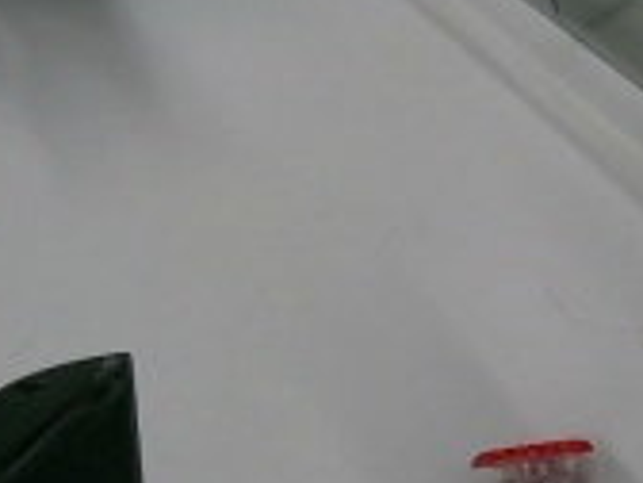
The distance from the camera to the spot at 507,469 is 159mm.
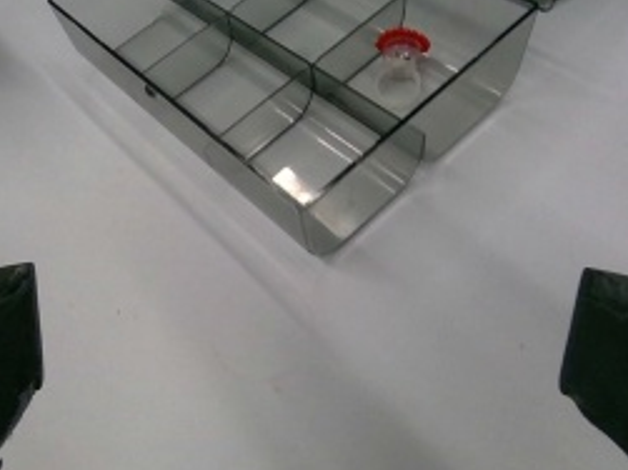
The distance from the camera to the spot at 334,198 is 186mm.
